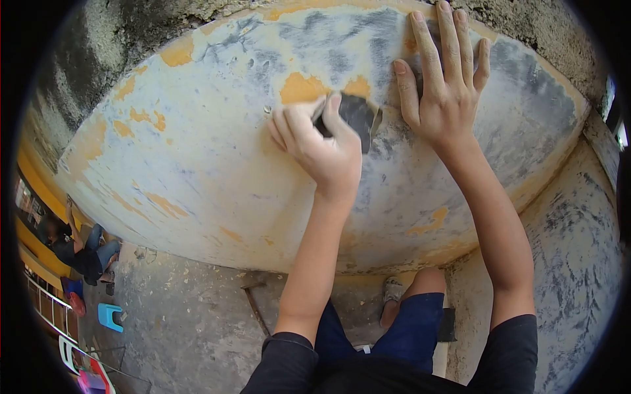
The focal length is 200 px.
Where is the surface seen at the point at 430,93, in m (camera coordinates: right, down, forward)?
(0.109, -0.107, 0.166)

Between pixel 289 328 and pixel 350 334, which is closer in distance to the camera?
pixel 289 328

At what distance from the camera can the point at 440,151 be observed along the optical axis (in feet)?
0.735

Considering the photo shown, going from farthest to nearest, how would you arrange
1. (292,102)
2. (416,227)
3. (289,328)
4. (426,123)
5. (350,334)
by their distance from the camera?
1. (350,334)
2. (416,227)
3. (289,328)
4. (292,102)
5. (426,123)

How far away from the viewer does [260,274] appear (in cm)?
107.4

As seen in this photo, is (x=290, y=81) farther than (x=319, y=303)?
No

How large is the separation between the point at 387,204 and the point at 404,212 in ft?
0.188

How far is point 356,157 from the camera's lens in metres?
0.232

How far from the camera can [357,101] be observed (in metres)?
0.219

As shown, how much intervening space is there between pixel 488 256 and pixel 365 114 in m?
0.275

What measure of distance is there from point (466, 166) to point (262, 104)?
0.273 m

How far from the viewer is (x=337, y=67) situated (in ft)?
0.615

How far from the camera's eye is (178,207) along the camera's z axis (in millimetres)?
484

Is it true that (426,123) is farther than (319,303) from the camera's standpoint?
No

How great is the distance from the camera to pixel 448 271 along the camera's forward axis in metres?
0.882

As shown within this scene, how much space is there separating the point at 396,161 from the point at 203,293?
4.266 ft

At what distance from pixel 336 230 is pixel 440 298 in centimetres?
44.7

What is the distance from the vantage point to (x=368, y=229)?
0.519m

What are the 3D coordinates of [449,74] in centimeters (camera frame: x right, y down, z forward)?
(12.8, -12.6, 14.8)

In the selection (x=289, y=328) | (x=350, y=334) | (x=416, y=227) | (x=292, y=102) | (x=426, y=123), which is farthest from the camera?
(x=350, y=334)

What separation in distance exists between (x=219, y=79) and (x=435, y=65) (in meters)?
0.243

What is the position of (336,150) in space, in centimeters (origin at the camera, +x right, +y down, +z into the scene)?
(1.3, -5.1, 21.3)

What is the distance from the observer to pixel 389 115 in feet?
0.778
